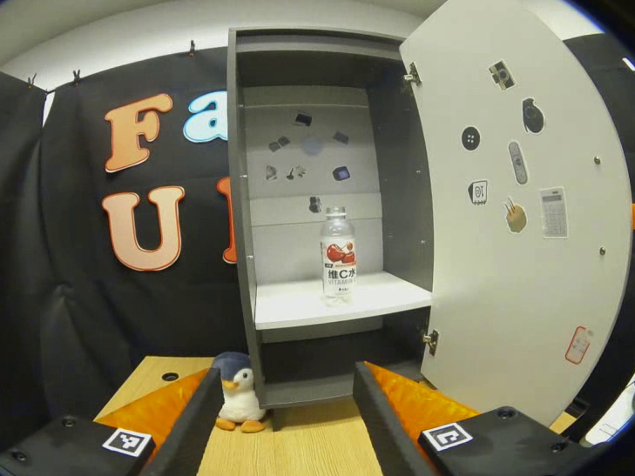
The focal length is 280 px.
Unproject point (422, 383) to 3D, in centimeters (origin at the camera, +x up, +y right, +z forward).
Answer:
(-33.6, 23.0, 47.8)

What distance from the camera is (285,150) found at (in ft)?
2.311

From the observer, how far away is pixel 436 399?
0.097 metres

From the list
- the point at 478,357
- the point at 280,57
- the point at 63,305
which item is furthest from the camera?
the point at 63,305

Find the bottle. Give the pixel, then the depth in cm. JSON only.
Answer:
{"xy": [338, 257], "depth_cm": 48.4}

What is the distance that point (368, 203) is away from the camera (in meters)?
0.736

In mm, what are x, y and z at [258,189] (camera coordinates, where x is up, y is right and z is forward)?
(143, -150, 693)

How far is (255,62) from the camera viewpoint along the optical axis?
1.499 ft

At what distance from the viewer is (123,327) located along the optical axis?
81.0cm

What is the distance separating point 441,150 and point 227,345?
0.913 metres

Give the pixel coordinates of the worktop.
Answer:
(319, 459)

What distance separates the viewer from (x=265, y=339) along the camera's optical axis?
2.270ft

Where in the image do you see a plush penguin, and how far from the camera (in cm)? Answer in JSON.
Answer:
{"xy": [239, 398], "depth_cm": 49.8}

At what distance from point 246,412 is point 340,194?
65.5 cm

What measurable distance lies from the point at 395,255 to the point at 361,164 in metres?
0.290

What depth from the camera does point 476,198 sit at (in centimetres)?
36.2

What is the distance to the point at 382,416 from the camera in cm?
9.1

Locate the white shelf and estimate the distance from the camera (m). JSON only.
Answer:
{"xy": [301, 306], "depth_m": 0.502}

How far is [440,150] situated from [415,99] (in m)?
0.139

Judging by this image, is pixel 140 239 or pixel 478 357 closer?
pixel 478 357

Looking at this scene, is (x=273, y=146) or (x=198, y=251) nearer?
(x=273, y=146)

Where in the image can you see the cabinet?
[249, 189]
